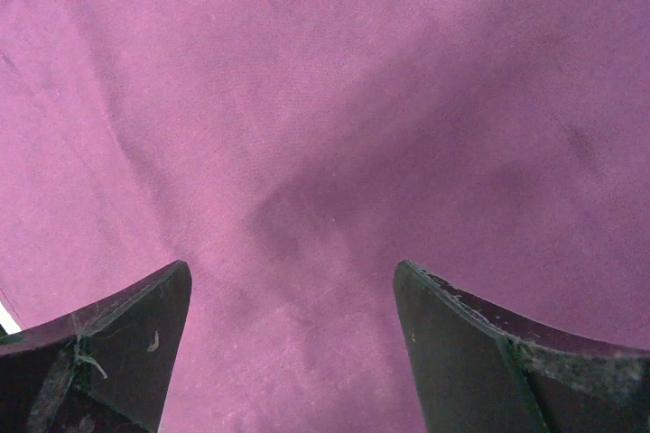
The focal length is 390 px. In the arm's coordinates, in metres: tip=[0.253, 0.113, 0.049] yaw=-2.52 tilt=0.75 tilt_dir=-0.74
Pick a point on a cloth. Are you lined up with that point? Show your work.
Cloth: pixel (291, 143)
Spot straight below the gripper: (310, 244)
Error right in the picture ≈ -0.009 m
Error up in the picture ≈ 0.049 m
Picture right, in the arm's axes = (cos(yaw), sin(yaw)) = (cos(-2.52), sin(-2.52)) = (-0.813, -0.582)
Picture up, in the arm's axes = (-sin(yaw), cos(yaw)) = (0.582, -0.813)
Move = error right * picture right + error up * picture up = -0.009 * (-0.813, -0.582) + 0.049 * (0.582, -0.813) = (0.036, -0.035) m
Target = tip + move = (0.253, 0.113) + (0.036, -0.035) = (0.289, 0.078) m
Distance to move = sqrt(0.036^2 + (-0.035)^2) = 0.050 m
Lined up (within 0.02 m)? 0.050 >= 0.02, so no
